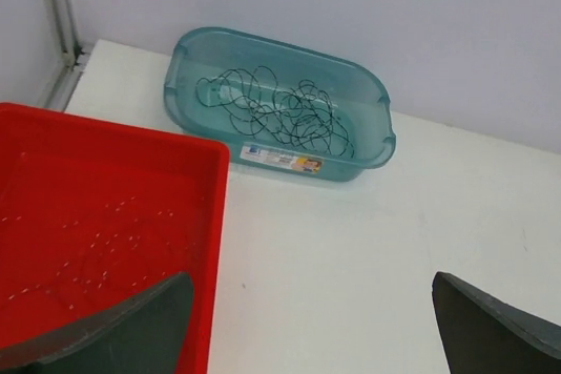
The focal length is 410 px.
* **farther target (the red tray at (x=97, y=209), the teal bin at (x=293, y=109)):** The teal bin
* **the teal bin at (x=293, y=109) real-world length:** 37 cm
